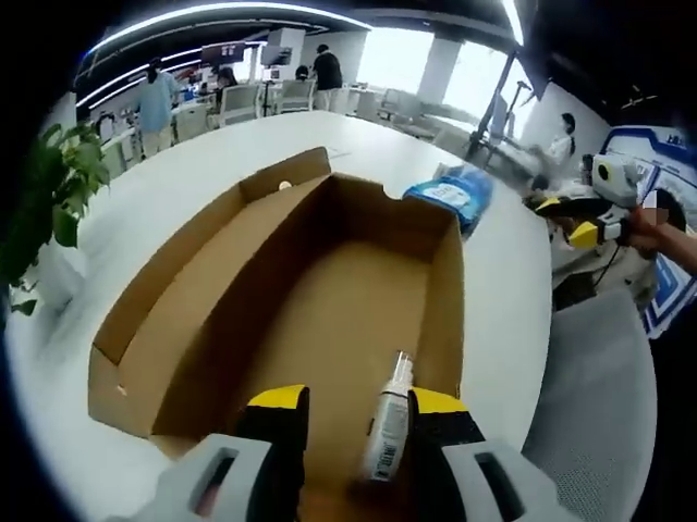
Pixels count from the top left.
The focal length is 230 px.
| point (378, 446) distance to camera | 13.2 centimeters |
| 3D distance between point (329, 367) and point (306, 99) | 328.6 centimeters |
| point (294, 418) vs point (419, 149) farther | point (419, 149) |
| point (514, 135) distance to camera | 129.1 centimeters |
